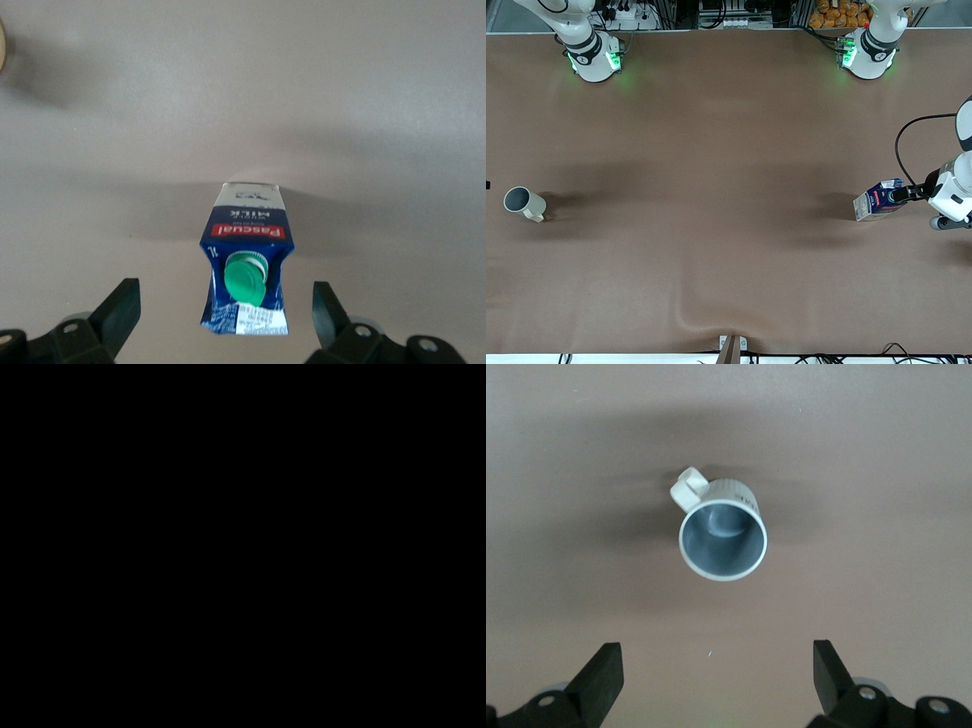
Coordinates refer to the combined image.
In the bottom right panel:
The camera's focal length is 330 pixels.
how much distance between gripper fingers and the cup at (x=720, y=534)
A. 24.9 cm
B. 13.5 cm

A

